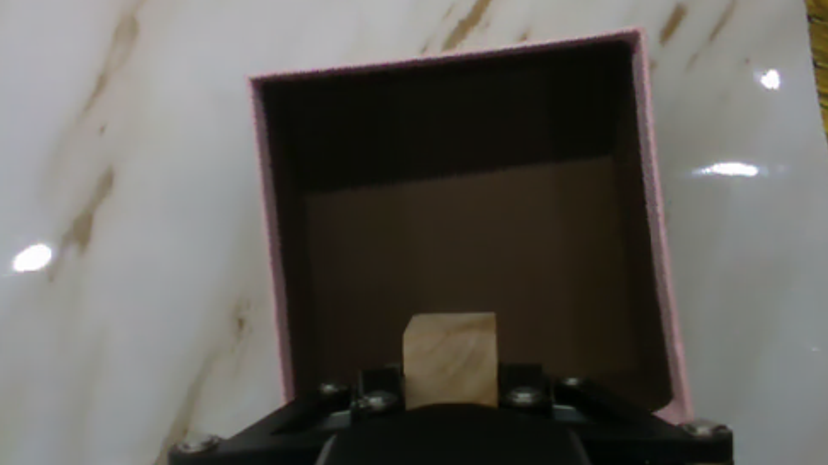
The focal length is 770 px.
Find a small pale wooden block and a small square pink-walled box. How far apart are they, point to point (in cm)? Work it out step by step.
Small pale wooden block: pixel (450, 341), depth ~ 14.6 cm
Small square pink-walled box: pixel (462, 188), depth ~ 34.2 cm
Offset across the image ~ 2.3 cm
Depth offset = 34.2 - 14.6 = 19.6 cm
Distance = sqrt(offset across the image**2 + depth offset**2) = sqrt(2.3**2 + 19.6**2) = 19.7 cm
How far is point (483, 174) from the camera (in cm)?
34.2
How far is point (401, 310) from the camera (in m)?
0.341
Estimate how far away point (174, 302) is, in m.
0.341
